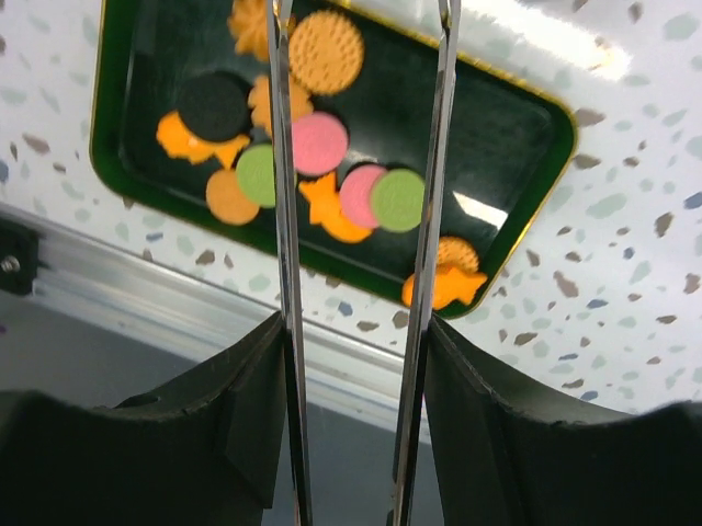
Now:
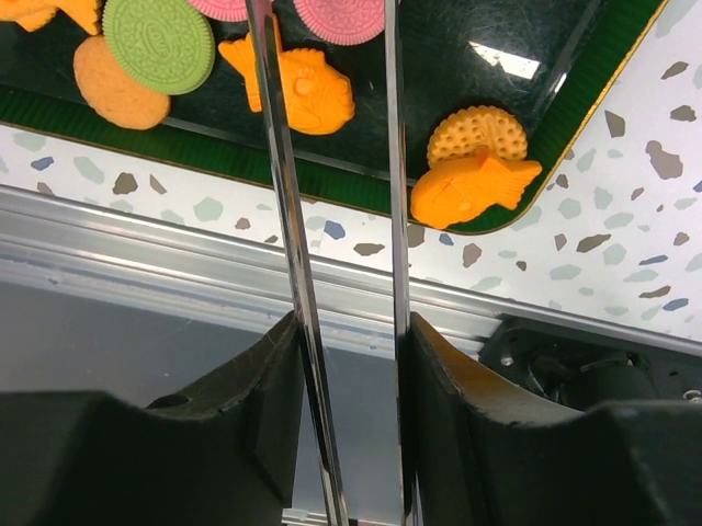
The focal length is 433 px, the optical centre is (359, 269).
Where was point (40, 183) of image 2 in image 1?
[146, 250]
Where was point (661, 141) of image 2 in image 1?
[562, 272]
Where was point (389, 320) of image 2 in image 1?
[375, 387]
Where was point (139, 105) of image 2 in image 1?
[239, 210]
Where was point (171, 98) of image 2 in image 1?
[260, 209]
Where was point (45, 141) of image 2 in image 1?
[163, 223]
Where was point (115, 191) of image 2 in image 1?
[197, 262]
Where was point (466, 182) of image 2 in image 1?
[439, 281]
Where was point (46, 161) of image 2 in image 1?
[157, 235]
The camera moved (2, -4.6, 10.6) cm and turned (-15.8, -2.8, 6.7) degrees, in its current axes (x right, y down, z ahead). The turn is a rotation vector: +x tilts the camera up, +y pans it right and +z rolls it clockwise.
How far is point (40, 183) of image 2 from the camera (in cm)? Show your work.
Match in image 1: (146, 250)
Lens distortion: small
Corrected for the turn = (146, 250) rotated by (15.8, 2.8, -6.7) degrees = (155, 153)
Parallax in x = 155 − 40 = 115 px
Pixels from centre = 155 − 359 = -204 px
Depth = (focal length × move right − pixels from centre × move ahead) ÷ parallax = (433 × 2 − (-204) × 10.6) ÷ 115 = (866 − (-2162.4)) ÷ 115 = 3028.4 ÷ 115 = 26.3 cm
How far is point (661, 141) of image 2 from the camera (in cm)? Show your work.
Match in image 1: (562, 272)
Lens distortion: small
Corrected for the turn = (562, 272) rotated by (15.8, 2.8, -6.7) degrees = (590, 121)
Parallax in x = 590 − 661 = -71 px
Pixels from centre = 590 − 359 = 231 px
Depth = (focal length × move right − pixels from centre × move ahead) ÷ parallax = (433 × 2 − 231 × 10.6) ÷ (-71) = (866 − 2448.6) ÷ (-71) = -1582.6 ÷ (-71) = 22.3 cm
